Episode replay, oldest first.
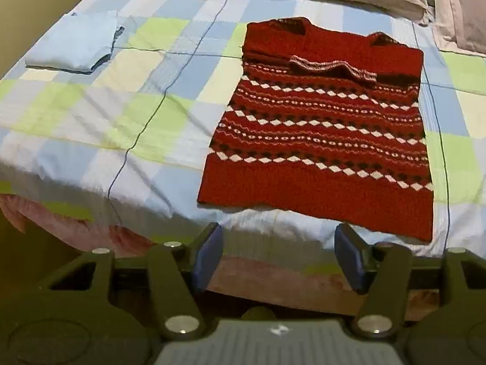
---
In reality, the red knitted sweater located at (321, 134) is 0.389 m wide.
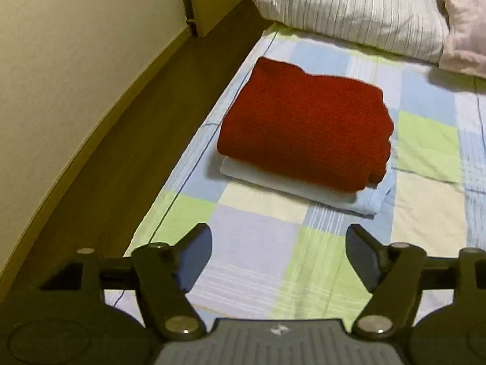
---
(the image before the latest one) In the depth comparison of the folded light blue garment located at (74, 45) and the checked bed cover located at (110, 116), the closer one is the checked bed cover.
